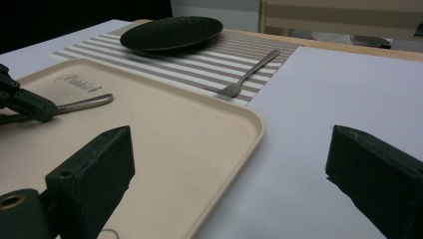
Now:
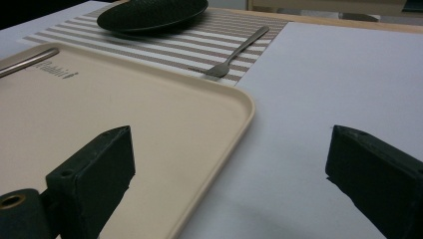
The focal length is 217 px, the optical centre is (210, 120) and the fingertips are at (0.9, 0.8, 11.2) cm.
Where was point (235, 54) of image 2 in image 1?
[246, 75]
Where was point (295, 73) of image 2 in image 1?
[304, 95]
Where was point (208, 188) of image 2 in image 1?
[219, 200]
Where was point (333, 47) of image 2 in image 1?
[341, 72]
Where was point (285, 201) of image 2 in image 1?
[291, 217]
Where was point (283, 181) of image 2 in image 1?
[290, 198]
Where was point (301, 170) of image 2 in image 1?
[307, 188]
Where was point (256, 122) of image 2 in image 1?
[266, 141]
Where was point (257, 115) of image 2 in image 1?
[267, 134]
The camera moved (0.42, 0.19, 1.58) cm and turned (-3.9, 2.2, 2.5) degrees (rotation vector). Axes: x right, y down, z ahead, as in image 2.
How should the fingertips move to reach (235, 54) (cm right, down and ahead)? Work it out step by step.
Same point in image 1: (246, 75)
Lens distortion: small
Corrected for the turn = (246, 75) rotated by (3.9, -2.2, -2.5) degrees = (236, 58)
Parallax in y = 58 - 54 = 4 px, too small to triangulate
Depth ≈ 28.2 cm
Right of the camera = (x - centre x) × depth / focal length = (235 - 210) × 28.2 / 217 = 3.2 cm
Down from the camera = (y - centre y) × depth / focal length = (54 - 120) × 28.2 / 217 = -8.6 cm
From the fingertips = (right, down, depth) - fingertips = (3.2, -8.6, 28.2) - (0.9, 0.8, 11.2) = (2.3, -9.4, 17.0) cm
If I closed now, would that point be between the fingertips? no
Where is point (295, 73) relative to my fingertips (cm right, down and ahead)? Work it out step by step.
Same point in image 1: (304, 95)
Lens distortion: small
Corrected for the turn = (304, 95) rotated by (3.9, -2.2, -2.5) degrees = (294, 77)
Parallax in y = 77 - 73 = 4 px, too small to triangulate
Depth ≈ 24.9 cm
Right of the camera = (x - centre x) × depth / focal length = (295 - 210) × 24.9 / 217 = 9.8 cm
Down from the camera = (y - centre y) × depth / focal length = (73 - 120) × 24.9 / 217 = -5.4 cm
From the fingertips = (right, down, depth) - fingertips = (9.8, -5.4, 24.9) - (0.9, 0.8, 11.2) = (8.9, -6.2, 13.7) cm
If I closed now, would that point be between the fingertips? no
